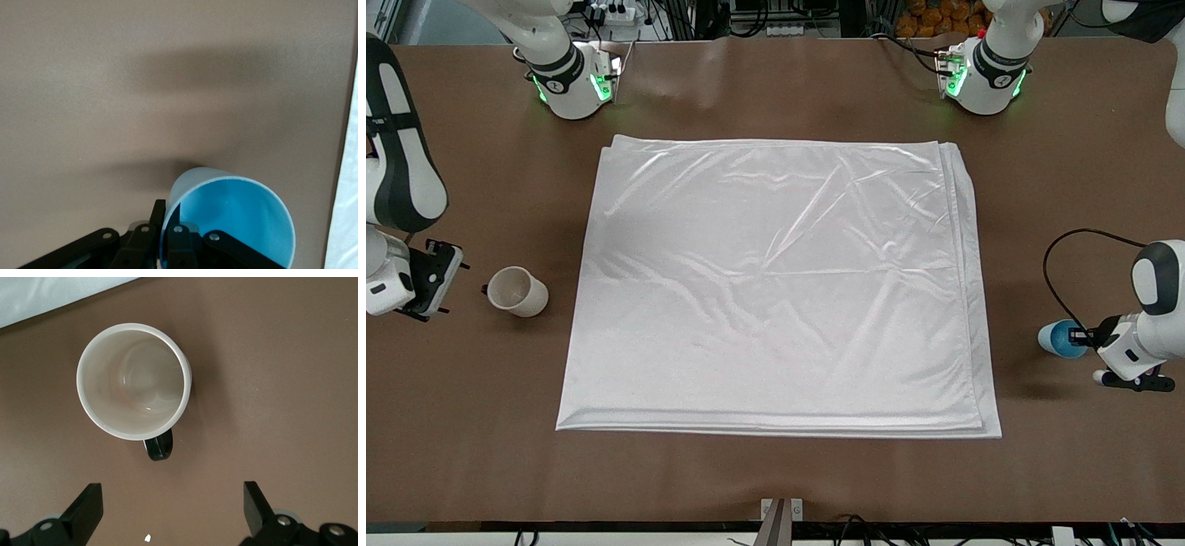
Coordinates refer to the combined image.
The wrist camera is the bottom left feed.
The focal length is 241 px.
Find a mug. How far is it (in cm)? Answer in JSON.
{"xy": [133, 380], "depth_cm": 28.4}
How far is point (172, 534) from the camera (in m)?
0.307
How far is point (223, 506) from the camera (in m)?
0.297
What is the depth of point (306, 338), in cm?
26.4
